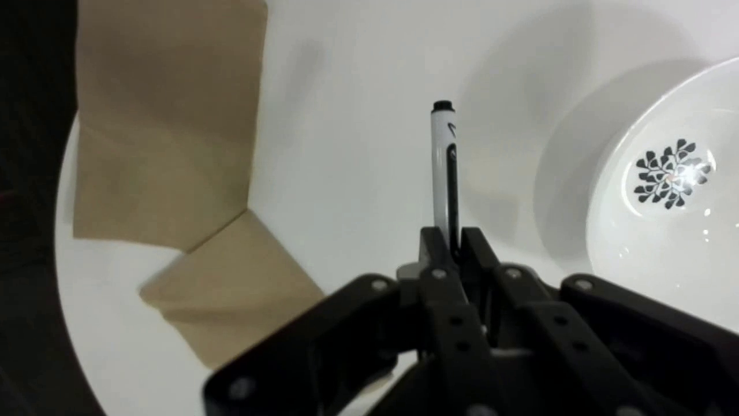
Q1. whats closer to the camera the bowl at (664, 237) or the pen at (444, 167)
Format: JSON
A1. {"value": "pen"}

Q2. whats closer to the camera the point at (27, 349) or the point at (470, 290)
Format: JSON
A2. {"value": "point at (470, 290)"}

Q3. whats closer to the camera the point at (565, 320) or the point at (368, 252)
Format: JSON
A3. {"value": "point at (565, 320)"}

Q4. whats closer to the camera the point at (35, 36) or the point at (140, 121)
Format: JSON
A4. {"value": "point at (140, 121)"}

